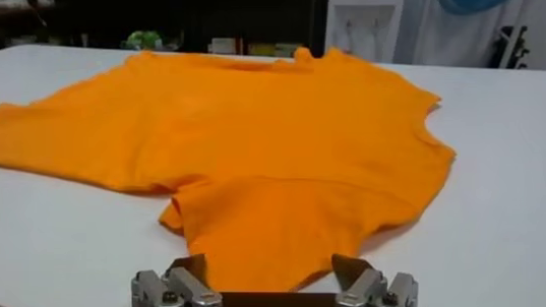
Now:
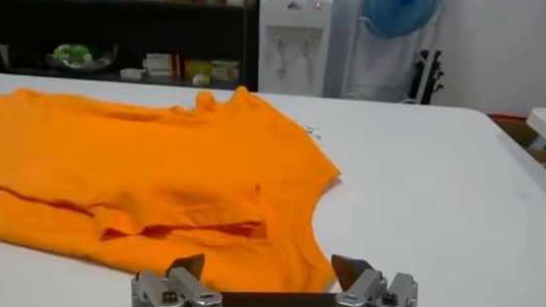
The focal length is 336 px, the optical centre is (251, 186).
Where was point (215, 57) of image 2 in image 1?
[279, 40]
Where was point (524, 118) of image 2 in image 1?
out of view
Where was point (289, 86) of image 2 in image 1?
hidden
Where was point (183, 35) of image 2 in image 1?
[248, 19]
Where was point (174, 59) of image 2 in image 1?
[238, 43]
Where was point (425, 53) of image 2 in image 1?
[508, 29]
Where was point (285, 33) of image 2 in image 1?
[354, 12]
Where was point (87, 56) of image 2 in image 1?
[158, 41]
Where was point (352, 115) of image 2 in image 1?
[450, 79]
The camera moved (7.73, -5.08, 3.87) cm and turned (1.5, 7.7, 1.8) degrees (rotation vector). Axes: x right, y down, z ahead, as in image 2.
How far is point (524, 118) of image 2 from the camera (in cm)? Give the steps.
Match in image 1: out of view, so can't triangulate
Depth by eye ≈ 174.4 cm
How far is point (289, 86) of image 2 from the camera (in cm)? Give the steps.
Match in image 1: hidden, so can't triangulate
Depth by eye ≈ 155.3 cm
